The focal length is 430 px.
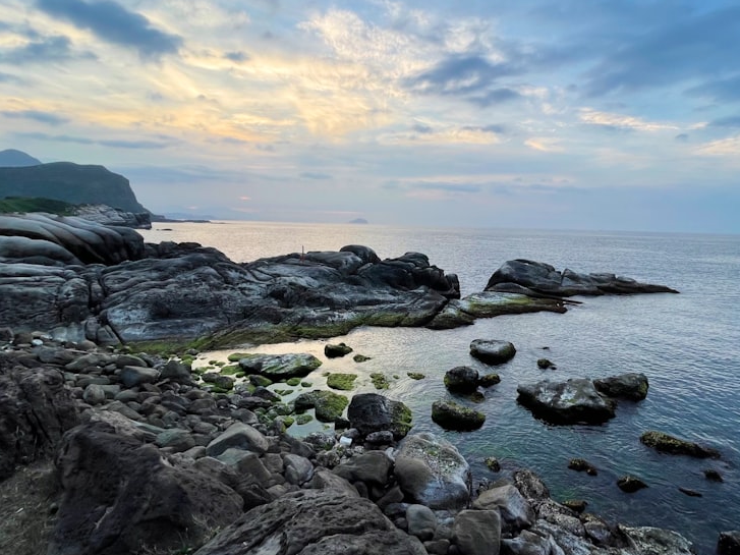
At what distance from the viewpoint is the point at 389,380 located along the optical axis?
28.5 meters

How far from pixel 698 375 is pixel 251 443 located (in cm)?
3101

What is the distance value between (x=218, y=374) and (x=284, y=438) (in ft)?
39.4

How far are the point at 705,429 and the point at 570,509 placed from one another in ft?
39.3

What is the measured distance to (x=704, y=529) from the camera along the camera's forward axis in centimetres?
1389

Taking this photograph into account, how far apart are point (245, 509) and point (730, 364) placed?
37.7 m

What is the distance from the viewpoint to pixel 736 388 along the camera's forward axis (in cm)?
2630

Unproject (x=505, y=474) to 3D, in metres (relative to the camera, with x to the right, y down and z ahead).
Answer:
(5.66, 8.17, 17.46)

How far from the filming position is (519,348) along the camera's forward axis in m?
35.9

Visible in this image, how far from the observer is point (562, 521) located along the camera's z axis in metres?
13.7

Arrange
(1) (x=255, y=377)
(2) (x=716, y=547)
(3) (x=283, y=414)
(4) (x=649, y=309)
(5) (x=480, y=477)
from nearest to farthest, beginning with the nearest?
(2) (x=716, y=547), (5) (x=480, y=477), (3) (x=283, y=414), (1) (x=255, y=377), (4) (x=649, y=309)

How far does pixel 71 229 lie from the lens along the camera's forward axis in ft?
155

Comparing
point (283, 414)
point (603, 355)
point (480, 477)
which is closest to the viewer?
point (480, 477)

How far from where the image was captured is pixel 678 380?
27.8 m

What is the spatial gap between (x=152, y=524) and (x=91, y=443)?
248 centimetres

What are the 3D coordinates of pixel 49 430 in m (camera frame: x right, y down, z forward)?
(-7.58, 3.66, 11.11)

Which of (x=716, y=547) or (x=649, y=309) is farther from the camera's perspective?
(x=649, y=309)

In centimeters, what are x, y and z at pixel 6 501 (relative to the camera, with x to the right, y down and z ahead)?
(-710, 443, 925)

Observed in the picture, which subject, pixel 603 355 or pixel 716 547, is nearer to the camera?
pixel 716 547

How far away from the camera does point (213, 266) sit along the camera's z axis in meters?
44.6

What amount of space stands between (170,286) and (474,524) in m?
35.2

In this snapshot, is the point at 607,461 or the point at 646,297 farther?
the point at 646,297

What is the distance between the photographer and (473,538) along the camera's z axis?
32.8ft
